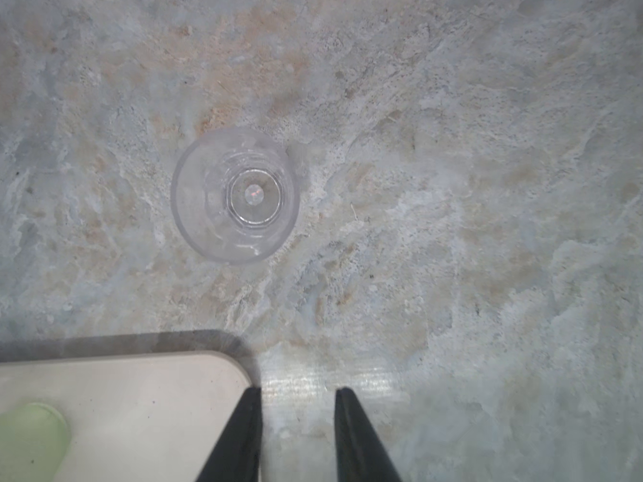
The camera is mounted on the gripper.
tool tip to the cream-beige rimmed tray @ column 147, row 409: 0.202 m
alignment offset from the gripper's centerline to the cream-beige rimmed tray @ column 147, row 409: 0.110 m left, then 0.139 m down
